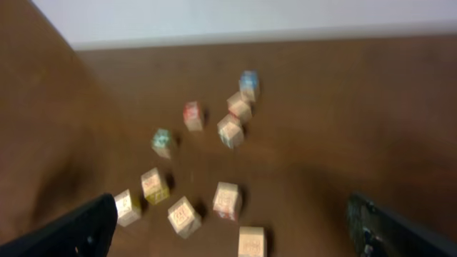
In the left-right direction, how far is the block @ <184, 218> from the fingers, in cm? Left: 5.6 centimetres.
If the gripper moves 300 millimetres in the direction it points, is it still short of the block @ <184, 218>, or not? Nope.
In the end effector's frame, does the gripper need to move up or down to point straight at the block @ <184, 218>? Down.
